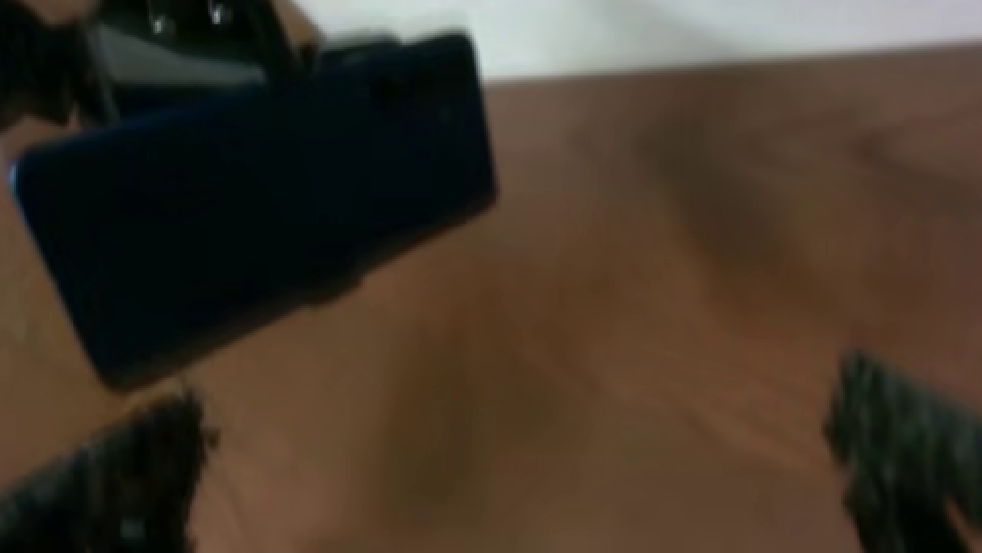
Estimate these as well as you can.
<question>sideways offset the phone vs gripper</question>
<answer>Left 8.6 centimeters.</answer>
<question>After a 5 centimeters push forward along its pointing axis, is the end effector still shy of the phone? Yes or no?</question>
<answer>Yes.</answer>
